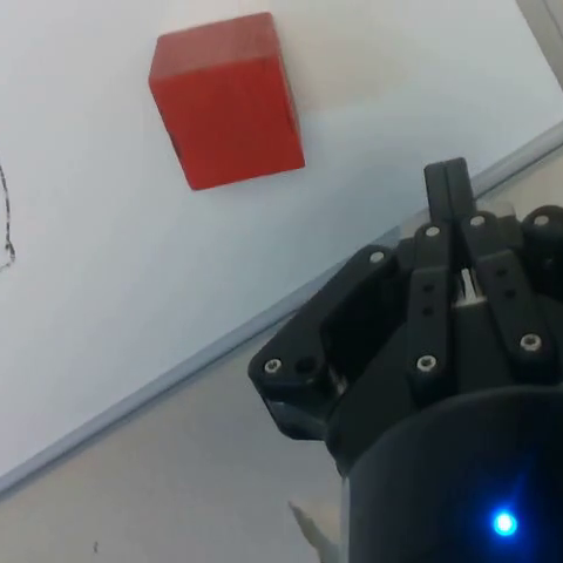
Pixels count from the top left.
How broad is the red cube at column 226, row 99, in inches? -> 2.0
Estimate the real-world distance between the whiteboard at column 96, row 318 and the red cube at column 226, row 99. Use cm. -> 17.9
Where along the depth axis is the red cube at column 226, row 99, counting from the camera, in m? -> 0.273
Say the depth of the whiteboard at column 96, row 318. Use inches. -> 15.6
